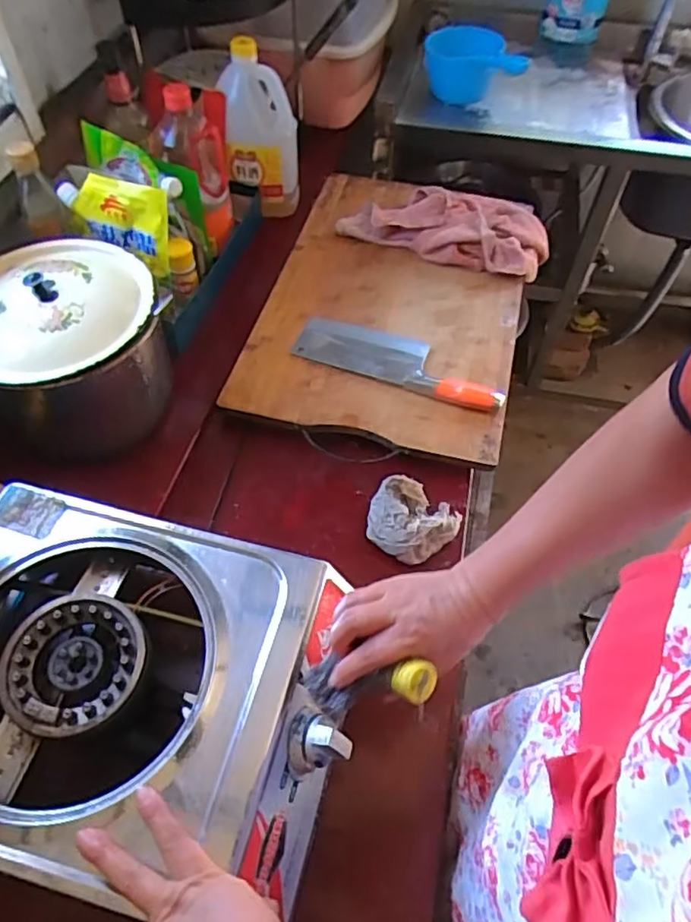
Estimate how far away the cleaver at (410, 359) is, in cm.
81.6
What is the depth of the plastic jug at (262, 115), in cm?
94.7
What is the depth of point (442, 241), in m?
0.936
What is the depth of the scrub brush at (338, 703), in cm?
47.9
